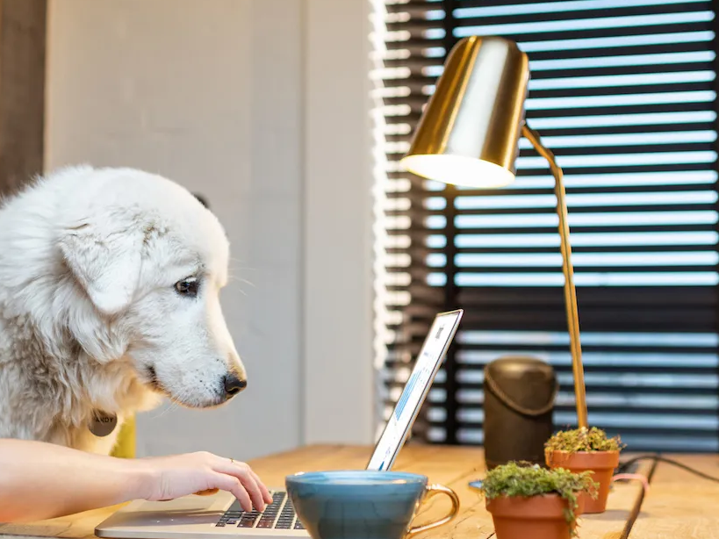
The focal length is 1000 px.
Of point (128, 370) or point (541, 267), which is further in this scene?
point (541, 267)

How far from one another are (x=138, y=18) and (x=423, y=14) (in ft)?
3.08

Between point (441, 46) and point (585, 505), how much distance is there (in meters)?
1.88

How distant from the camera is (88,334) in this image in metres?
1.67

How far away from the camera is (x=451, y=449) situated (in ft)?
8.11

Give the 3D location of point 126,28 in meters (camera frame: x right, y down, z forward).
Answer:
(-0.77, -0.80, 3.25)

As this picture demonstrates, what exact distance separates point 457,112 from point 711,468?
41.1 inches

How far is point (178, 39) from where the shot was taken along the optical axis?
3199 millimetres

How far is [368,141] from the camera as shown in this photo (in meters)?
3.00

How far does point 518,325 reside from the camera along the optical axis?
2978 millimetres

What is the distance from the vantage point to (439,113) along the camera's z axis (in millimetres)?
1607

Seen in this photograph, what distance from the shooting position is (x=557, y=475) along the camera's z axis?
3.32ft

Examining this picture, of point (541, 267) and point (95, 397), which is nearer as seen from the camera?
point (95, 397)

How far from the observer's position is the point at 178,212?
1.80 metres

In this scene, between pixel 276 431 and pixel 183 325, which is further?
pixel 276 431

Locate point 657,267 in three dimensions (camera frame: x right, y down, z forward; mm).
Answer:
(839, -7, 2886)

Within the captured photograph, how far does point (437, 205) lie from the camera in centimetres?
303

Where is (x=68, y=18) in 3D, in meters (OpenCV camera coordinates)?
(-0.98, -0.84, 3.30)

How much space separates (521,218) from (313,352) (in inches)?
29.0

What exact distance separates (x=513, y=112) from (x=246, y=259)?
161 cm

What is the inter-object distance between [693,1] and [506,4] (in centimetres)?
52
